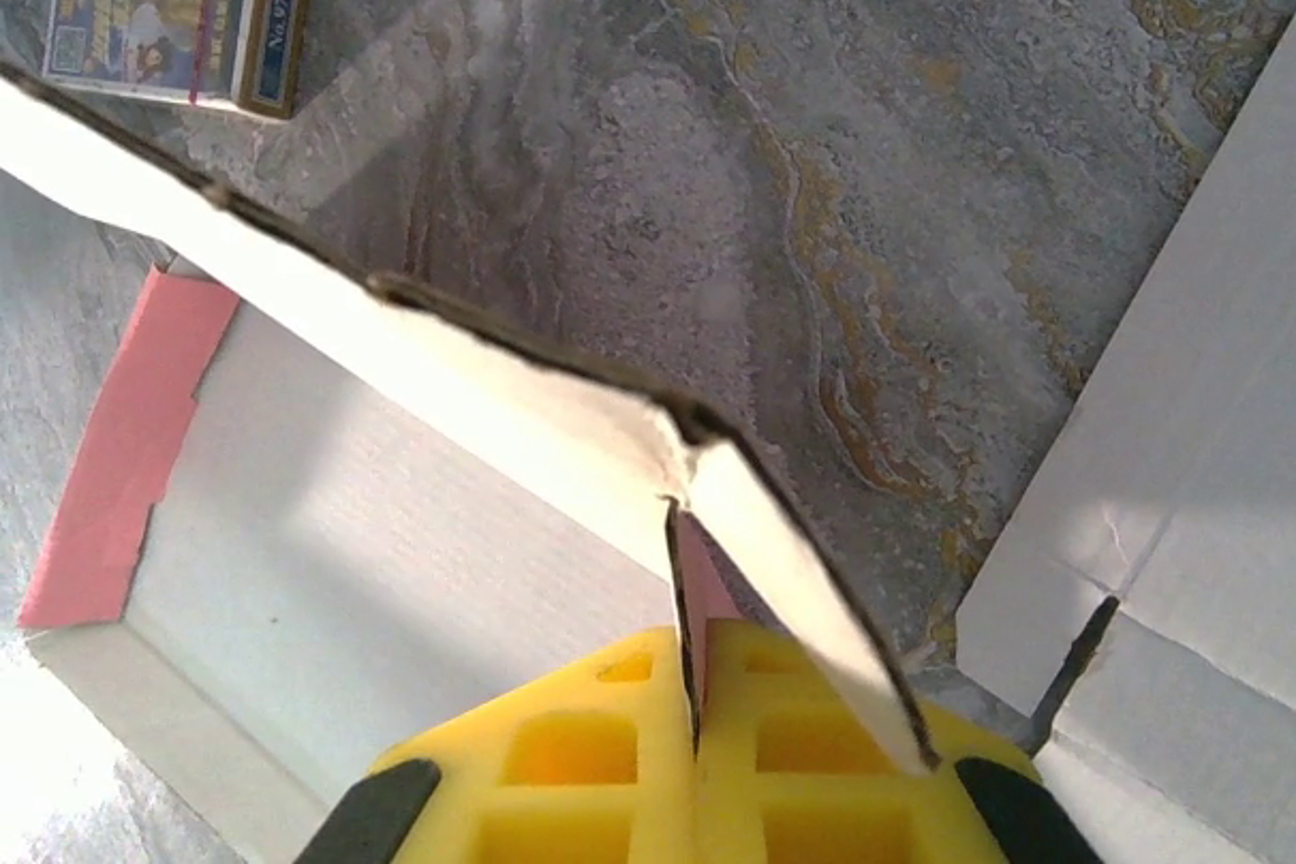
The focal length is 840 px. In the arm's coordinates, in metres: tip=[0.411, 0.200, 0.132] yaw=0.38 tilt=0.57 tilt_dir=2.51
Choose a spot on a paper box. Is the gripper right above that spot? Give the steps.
Paper box: at (1190, 520)
Where the gripper would land: (848, 510)
Offset right in the image ≈ 0.071 m
Offset up in the image ≈ 0.002 m
Image right, in the arm's axes = (cos(yaw), sin(yaw)) = (cos(0.38), sin(0.38)) = (0.929, 0.371)
Image up, in the arm's axes = (-sin(yaw), cos(yaw)) = (-0.371, 0.929)
Move = offset right * image right + offset up * image up = 0.071 * (0.929, 0.371) + 0.002 * (-0.371, 0.929) = (0.065, 0.028) m
Target = tip + move = (0.411, 0.200) + (0.065, 0.028) = (0.476, 0.228) m
Distance to move = sqrt(0.065^2 + 0.028^2) = 0.071 m
Lined up (within 0.02 m)? 0.071 >= 0.02, so no
